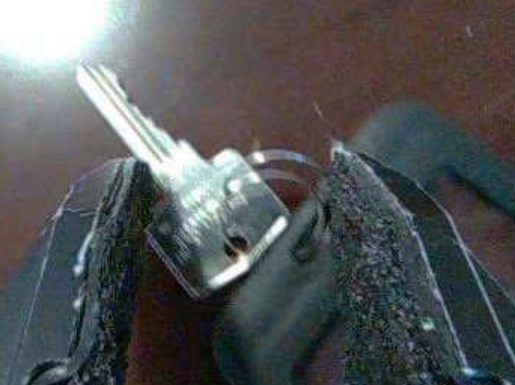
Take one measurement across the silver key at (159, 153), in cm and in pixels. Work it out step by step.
Real size ≈ 5.4 cm
Opposite edges: (88, 64), (251, 267)
Size in the image = √((251 − 88)² + (267 − 64)²) = 260 px
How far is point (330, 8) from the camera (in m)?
0.136
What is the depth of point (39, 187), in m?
0.128
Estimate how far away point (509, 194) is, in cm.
12.3
